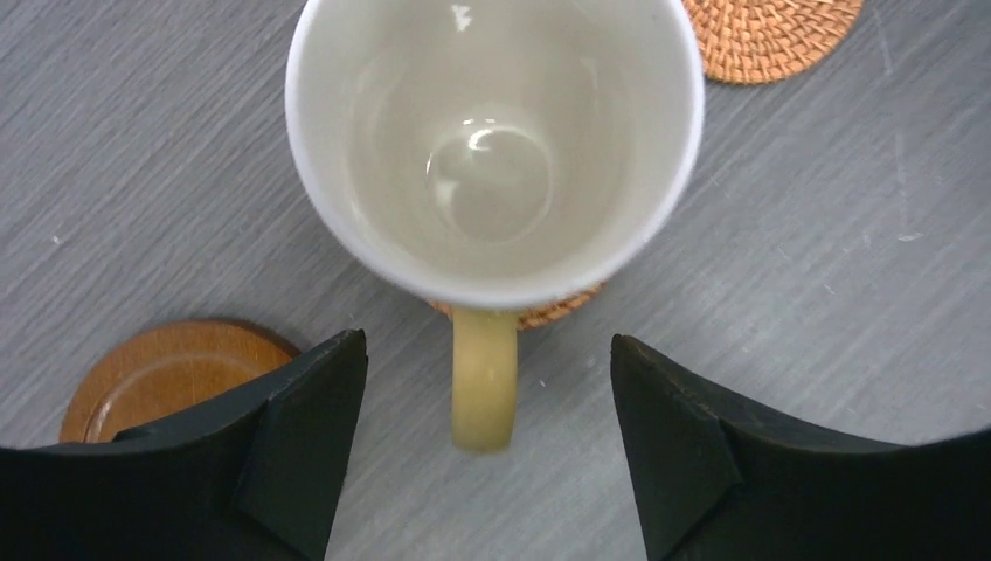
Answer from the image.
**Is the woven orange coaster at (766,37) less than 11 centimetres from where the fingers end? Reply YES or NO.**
NO

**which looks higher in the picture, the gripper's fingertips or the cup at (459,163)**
The cup at (459,163)

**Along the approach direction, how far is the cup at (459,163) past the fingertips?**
7.6 centimetres

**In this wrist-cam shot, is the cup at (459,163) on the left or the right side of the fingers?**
Left

